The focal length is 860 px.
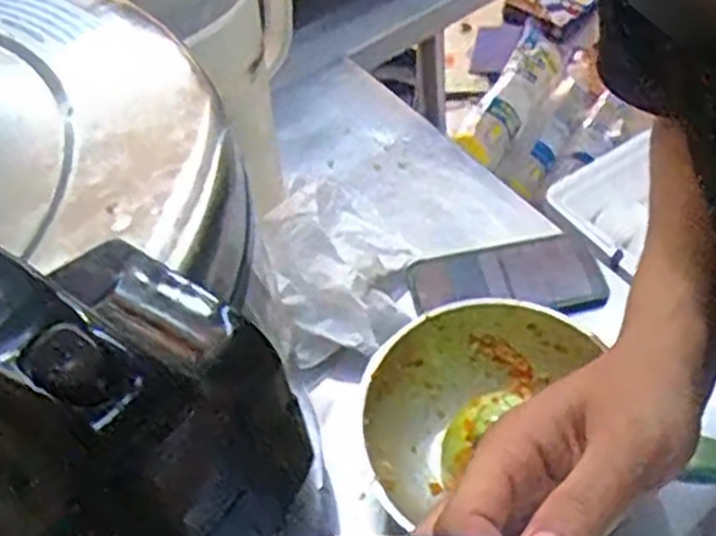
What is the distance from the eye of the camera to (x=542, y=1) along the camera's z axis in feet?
6.432

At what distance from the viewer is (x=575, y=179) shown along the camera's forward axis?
144.7cm

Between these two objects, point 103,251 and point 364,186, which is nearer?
point 103,251

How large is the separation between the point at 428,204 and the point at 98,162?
0.470m

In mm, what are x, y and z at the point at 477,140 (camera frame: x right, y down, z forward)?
(219, -234, 1561)

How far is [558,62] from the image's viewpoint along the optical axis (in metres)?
1.703

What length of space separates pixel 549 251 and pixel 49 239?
497mm

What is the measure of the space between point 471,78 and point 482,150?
353 mm

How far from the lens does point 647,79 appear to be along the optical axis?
0.518 meters

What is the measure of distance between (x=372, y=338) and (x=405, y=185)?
0.191 metres

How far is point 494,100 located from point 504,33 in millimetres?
399

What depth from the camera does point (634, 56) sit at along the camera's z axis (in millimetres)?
514

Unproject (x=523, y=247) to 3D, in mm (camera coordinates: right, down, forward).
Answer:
(147, -18, 751)

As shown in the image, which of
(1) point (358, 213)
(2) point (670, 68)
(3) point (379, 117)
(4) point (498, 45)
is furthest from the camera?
(4) point (498, 45)

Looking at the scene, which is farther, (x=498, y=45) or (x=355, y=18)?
(x=498, y=45)

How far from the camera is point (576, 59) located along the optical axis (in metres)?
1.800

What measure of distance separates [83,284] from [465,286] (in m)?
0.457

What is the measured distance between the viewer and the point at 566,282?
28.11 inches

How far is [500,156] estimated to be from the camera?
5.211 feet

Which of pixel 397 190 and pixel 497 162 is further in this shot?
pixel 497 162

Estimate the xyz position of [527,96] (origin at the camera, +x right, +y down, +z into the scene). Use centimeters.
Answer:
(32.9, -33.2, 164.8)

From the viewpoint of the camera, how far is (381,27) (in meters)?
1.001

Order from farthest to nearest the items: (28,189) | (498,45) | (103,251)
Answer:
(498,45)
(28,189)
(103,251)
